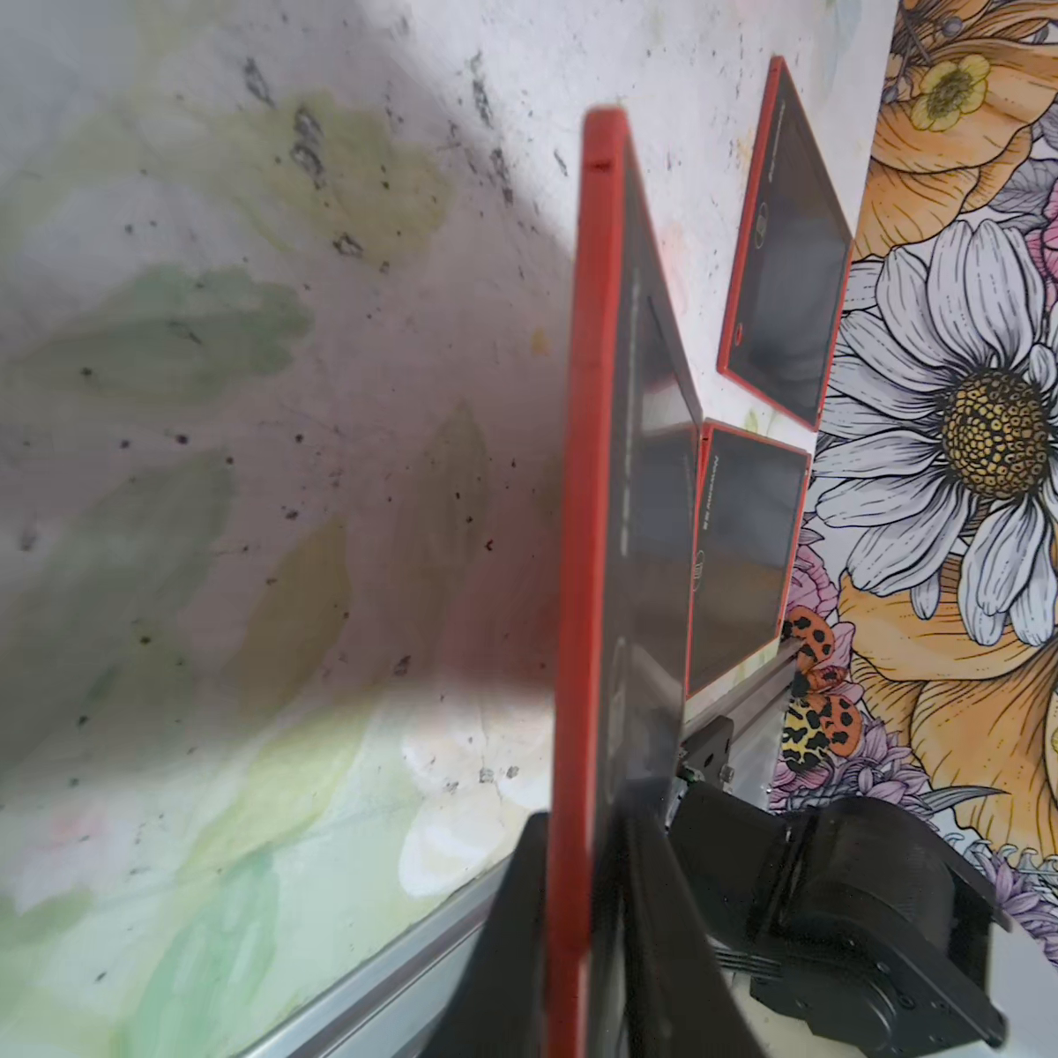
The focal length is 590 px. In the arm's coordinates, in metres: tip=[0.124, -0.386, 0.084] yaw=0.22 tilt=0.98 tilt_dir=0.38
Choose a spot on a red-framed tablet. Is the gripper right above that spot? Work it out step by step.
Red-framed tablet: pixel (794, 233)
Where the gripper would land: (322, 682)
Error right in the picture ≈ 0.323 m
Error up in the picture ≈ 0.108 m
Picture right, in the arm's axes = (cos(yaw), sin(yaw)) = (cos(0.22), sin(0.22)) = (0.976, 0.218)
Picture up, in the arm's axes = (-sin(yaw), cos(yaw)) = (-0.218, 0.976)
Move = error right · picture right + error up · picture up = 0.323 · (0.976, 0.218) + 0.108 · (-0.218, 0.976) = (0.292, 0.176) m
New position = tip + move = (0.124, -0.386) + (0.292, 0.176) = (0.416, -0.210) m
Length of the move = √(0.292² + 0.176²) = 0.341 m
Lined up (within 0.02 m)? 0.341 ≥ 0.02, so no
